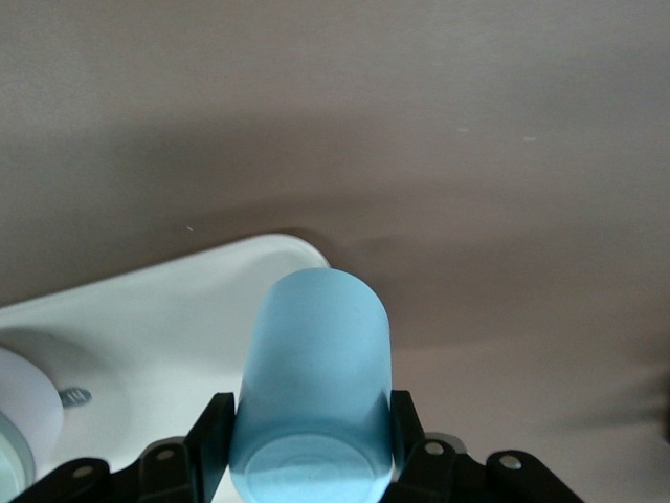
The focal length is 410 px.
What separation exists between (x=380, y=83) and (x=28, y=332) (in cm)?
26.6

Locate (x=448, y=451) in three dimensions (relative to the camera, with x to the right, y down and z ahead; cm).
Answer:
(3.1, 5.4, 11.2)

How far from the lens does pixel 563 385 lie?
0.948 ft

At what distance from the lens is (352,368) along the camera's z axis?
145 millimetres

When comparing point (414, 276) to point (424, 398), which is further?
point (424, 398)

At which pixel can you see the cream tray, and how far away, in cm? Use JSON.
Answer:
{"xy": [158, 315], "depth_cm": 25.8}

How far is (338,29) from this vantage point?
0.20 meters

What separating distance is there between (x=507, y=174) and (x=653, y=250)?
0.11 m

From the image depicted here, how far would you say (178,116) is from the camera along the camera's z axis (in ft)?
0.71

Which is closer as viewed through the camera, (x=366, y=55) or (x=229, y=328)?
(x=366, y=55)

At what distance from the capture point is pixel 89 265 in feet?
0.81

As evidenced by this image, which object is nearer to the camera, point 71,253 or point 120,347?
point 71,253

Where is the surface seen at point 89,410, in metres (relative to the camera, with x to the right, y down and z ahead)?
(-0.175, 0.108, 0.283)

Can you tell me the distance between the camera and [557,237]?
0.25 m

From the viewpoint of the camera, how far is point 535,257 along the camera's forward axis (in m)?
0.25

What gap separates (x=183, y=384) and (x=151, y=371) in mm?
23

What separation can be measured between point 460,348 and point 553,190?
0.12 m

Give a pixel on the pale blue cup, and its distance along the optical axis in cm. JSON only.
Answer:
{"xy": [315, 367], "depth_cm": 14.1}

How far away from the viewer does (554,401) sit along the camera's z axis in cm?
29.4
